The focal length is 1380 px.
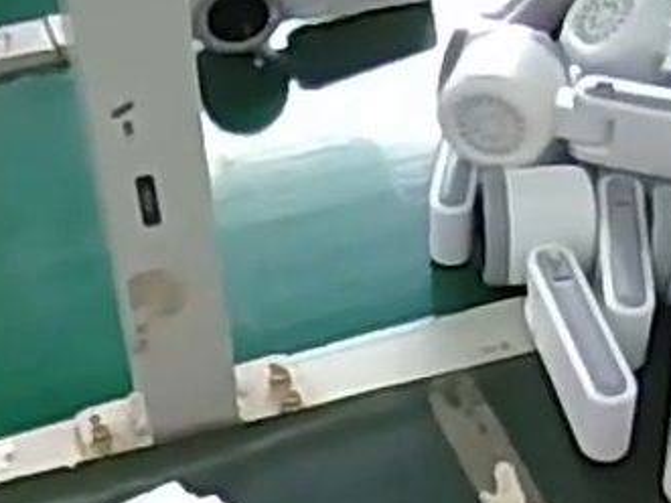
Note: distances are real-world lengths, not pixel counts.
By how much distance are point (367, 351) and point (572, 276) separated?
0.104 meters

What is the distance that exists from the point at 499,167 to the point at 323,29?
259 millimetres

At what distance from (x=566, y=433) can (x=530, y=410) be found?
0.070 feet

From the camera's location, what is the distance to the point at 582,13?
28.50 inches

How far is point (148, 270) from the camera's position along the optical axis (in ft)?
1.798

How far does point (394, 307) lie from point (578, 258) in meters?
0.102

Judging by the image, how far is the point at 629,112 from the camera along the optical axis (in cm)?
67.2

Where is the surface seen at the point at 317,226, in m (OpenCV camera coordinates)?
(-0.009, -0.013, 0.735)

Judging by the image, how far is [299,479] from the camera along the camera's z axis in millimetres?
587

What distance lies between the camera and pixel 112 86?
1.606ft

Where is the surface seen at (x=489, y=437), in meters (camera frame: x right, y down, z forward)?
(0.069, 0.083, 0.613)

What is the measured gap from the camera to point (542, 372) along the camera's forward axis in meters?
0.641

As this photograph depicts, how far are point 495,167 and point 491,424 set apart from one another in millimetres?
137

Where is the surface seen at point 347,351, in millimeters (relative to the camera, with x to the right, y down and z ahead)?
(6, 48, 656)

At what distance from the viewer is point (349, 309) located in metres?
0.700

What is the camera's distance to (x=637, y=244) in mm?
648

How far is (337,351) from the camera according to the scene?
655 mm

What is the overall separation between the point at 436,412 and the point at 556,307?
0.236 ft
